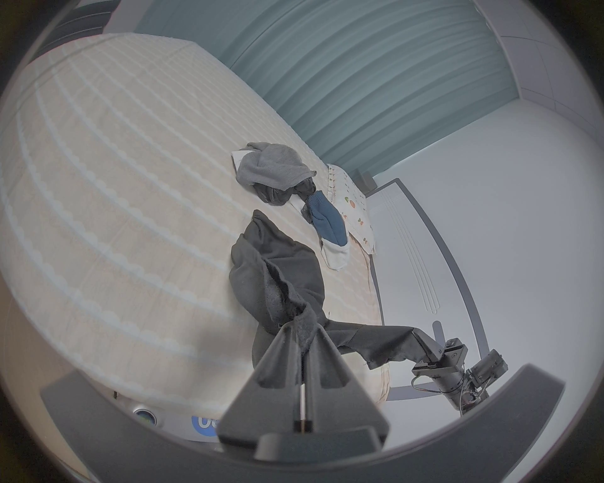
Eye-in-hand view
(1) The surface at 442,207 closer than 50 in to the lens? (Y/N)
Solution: Y
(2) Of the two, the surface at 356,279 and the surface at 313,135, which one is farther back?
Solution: Probably the surface at 313,135.
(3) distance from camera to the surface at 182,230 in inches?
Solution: Around 9.6 in.
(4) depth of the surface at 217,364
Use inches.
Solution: About 7.6 in from the camera.
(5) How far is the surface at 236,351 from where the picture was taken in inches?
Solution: Depth: 8.9 in.
